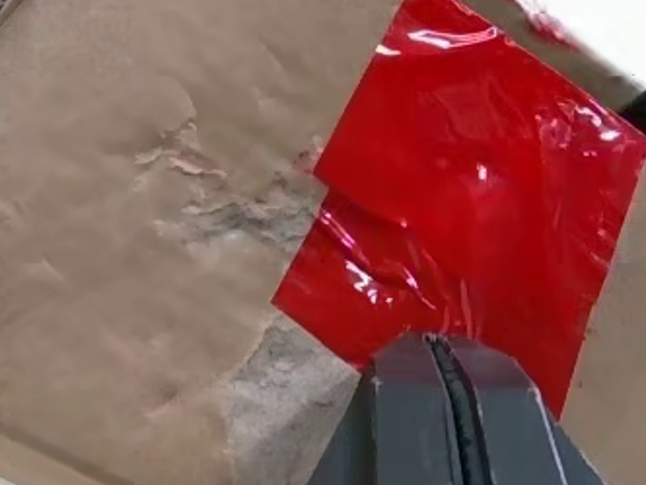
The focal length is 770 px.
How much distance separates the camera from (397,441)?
0.248 feet

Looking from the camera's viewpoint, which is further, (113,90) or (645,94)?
(645,94)

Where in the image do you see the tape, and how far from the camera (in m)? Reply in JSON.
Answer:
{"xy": [475, 209], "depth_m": 0.125}

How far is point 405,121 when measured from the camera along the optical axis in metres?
0.127

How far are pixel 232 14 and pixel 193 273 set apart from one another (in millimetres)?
42

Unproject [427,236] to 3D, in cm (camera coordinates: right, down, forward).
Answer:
(1.7, -0.1, 12.2)

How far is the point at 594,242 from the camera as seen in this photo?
12.9cm

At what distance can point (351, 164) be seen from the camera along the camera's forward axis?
4.64 inches

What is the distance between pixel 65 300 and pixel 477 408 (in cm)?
5.2

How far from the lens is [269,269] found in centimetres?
10.6

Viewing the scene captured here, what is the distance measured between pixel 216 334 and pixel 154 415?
1.3 cm

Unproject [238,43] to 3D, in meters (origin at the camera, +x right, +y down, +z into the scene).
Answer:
(-0.012, -0.029, 0.118)

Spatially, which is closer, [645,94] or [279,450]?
[279,450]

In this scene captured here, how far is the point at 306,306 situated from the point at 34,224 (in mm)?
36

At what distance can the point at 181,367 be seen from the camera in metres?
0.097

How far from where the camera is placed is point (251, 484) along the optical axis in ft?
0.306

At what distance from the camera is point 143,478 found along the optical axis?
90mm
